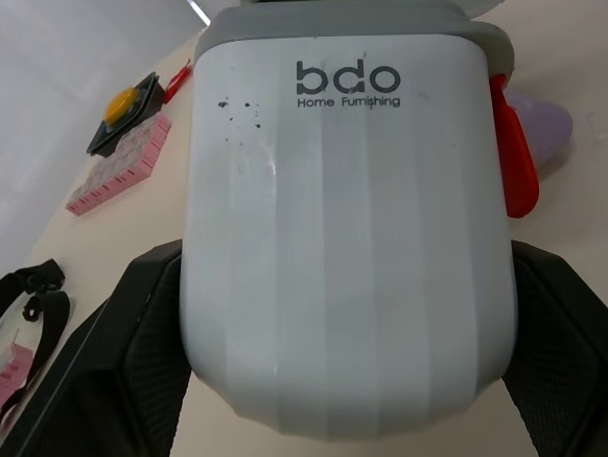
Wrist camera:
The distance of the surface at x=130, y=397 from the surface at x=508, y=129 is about 90 millimeters.
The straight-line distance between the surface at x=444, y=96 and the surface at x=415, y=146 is 12 millimeters.
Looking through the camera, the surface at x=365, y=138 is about 69 millimeters away.
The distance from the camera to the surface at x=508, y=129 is 90 millimeters.
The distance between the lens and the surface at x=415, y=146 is 69 millimeters.
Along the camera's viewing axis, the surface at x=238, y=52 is 78 millimeters out.
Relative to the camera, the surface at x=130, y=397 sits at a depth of 61 millimeters.
